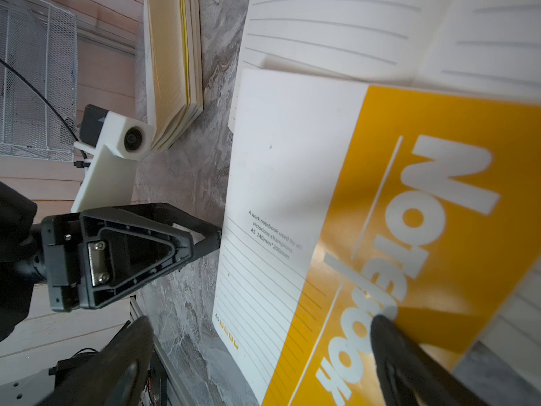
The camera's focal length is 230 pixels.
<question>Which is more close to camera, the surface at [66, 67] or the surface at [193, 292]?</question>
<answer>the surface at [193, 292]</answer>
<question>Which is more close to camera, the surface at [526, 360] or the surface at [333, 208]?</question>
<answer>the surface at [526, 360]</answer>
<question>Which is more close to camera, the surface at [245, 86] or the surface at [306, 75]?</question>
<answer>the surface at [306, 75]</answer>
